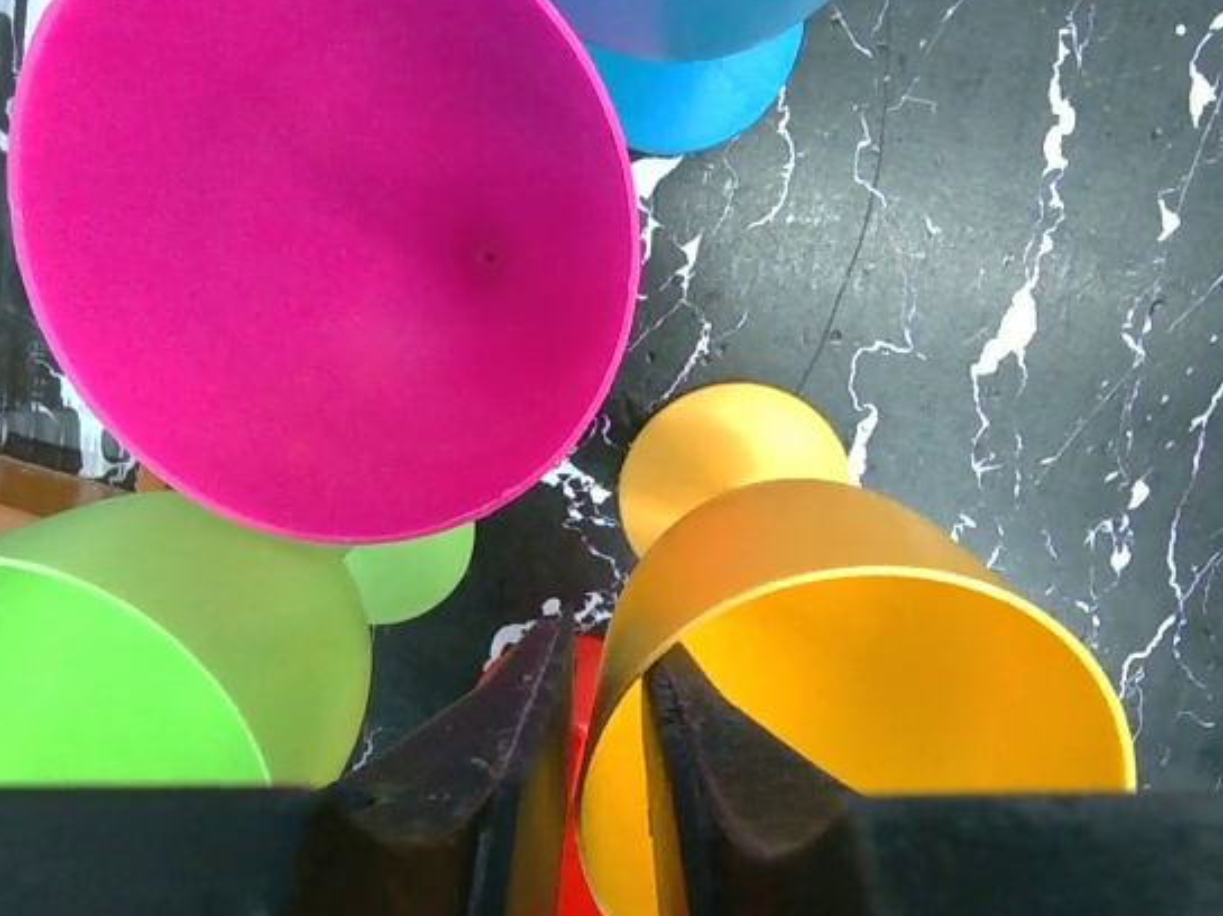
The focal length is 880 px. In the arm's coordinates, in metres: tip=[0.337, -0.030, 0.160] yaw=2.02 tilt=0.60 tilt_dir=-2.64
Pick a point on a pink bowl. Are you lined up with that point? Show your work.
Pink bowl: pixel (326, 225)
Where the gripper would land if it went straight down: (606, 645)
Gap right in the picture ≈ -0.058 m
Gap up in the picture ≈ 0.070 m
Picture right, in the arm's axes = (cos(yaw), sin(yaw)) = (cos(2.02), sin(2.02)) = (-0.434, 0.901)
Picture up, in the arm's axes = (-sin(yaw), cos(yaw)) = (-0.901, -0.434)
Move = gap right × picture right + gap up × picture up = -0.058 × (-0.434, 0.901) + 0.070 × (-0.901, -0.434) = (-0.038, -0.083) m
Goal = tip + move = (0.337, -0.030) + (-0.038, -0.083) = (0.299, -0.113) m
Length of the move = √((-0.038)² + (-0.083)²) = 0.091 m
Lined up (within 0.02 m)? 0.091 ≥ 0.02, so no
